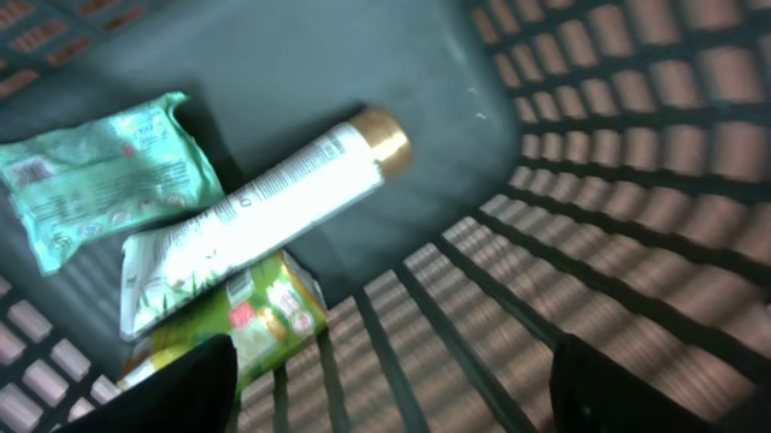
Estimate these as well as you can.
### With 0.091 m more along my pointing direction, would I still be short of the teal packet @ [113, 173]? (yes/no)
yes

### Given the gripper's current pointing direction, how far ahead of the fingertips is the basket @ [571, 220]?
14.2 cm

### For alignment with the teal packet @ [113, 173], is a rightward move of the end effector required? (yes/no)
no

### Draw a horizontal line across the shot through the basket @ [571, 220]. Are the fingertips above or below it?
below

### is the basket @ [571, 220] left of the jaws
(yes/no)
no

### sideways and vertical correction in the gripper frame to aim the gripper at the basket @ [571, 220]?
11.3 cm right / 3.4 cm down

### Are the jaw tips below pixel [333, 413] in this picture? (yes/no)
no

